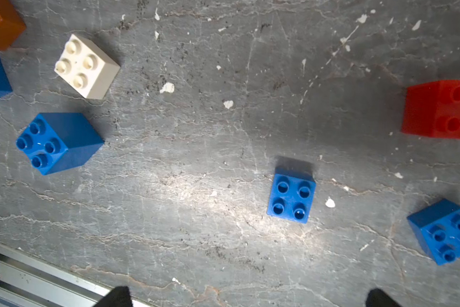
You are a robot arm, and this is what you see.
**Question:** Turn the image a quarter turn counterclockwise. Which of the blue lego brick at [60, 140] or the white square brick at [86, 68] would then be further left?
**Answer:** The white square brick

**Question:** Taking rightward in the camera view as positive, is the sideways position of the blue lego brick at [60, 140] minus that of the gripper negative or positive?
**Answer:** Negative

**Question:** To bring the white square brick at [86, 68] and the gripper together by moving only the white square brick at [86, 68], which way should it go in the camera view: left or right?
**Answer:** Right

